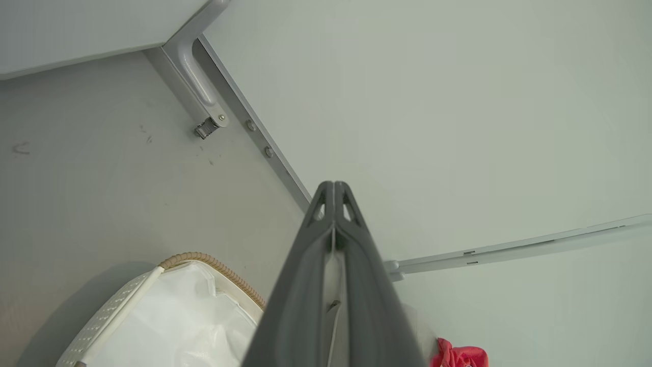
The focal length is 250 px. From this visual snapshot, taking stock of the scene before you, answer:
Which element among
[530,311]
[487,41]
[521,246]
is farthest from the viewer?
[530,311]

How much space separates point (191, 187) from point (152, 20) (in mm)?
324

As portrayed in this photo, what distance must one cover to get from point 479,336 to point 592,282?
515mm

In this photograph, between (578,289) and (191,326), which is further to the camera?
(578,289)

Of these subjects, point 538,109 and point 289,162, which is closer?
point 538,109

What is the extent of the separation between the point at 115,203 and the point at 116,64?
0.289m

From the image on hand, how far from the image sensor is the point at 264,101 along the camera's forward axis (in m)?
0.672

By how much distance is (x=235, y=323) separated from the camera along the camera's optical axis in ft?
1.492

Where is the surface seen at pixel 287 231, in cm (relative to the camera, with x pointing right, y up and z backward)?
(-12.4, -17.9, -79.0)

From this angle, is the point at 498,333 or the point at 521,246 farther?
the point at 498,333

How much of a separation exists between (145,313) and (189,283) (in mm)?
69

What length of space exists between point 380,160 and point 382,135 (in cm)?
7.7

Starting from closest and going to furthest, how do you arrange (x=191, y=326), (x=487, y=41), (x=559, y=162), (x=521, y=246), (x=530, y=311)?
(x=191, y=326) < (x=487, y=41) < (x=559, y=162) < (x=521, y=246) < (x=530, y=311)

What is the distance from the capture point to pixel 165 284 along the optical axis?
36.3 cm

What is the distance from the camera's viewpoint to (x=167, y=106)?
558 millimetres

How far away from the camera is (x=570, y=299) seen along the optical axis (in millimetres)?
829

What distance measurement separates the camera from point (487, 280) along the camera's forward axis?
0.867 metres

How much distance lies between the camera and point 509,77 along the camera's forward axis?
1.666 feet

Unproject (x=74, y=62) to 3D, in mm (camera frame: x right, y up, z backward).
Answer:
(-391, 174, -361)

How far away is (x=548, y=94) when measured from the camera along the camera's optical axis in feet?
1.654

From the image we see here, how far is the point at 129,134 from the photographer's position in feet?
1.540

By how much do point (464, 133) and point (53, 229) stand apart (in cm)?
80.0

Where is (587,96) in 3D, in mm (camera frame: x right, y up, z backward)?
(543, 163, -485)
